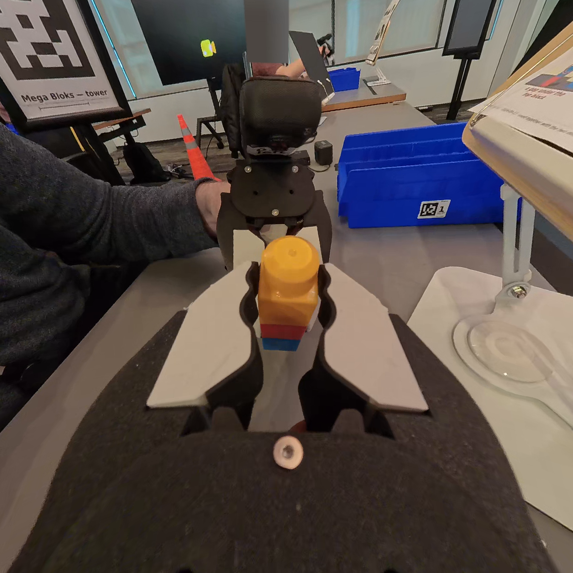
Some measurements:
Q1. What distance is there between the point at x=236, y=106 and the point at x=365, y=509?
A) 0.61 m
B) 1.52 m
C) 2.41 m
D) 0.96 m
A1. C) 2.41 m

Q2. how far is the point at x=238, y=132 from the point at x=178, y=28 in real life
A) 1.16 m
B) 0.36 m
C) 2.08 m
D) 0.65 m
A2. C) 2.08 m

Q3. How far is the point at x=505, y=507 to the point at x=284, y=365?
A) 0.39 m
B) 0.21 m
C) 0.12 m
A3. B) 0.21 m

